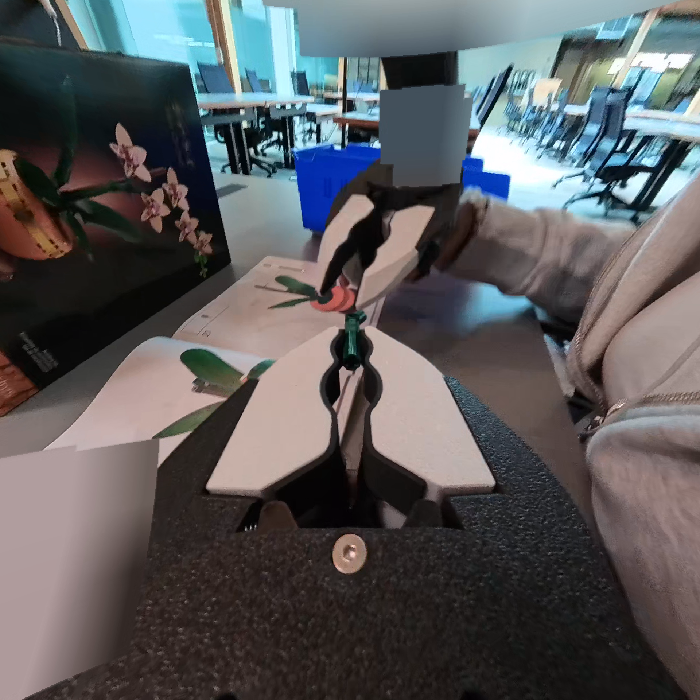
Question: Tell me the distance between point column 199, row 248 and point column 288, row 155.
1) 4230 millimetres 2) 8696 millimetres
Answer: 1)

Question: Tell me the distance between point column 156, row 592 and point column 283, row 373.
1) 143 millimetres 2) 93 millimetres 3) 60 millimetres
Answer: 3)

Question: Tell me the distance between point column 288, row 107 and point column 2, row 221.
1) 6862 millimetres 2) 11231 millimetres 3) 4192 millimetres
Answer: 3)

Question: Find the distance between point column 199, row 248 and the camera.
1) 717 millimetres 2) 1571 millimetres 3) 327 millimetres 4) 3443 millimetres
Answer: 3)

